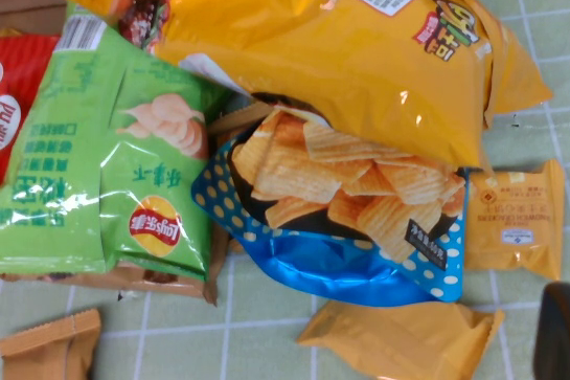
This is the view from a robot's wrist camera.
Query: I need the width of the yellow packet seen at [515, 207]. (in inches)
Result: around 2 in
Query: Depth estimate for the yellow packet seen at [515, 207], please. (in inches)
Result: around 13 in
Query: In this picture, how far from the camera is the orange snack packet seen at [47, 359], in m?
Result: around 0.33 m
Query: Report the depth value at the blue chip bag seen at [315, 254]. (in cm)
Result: around 30 cm
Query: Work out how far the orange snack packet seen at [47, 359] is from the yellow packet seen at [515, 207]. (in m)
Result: around 0.25 m
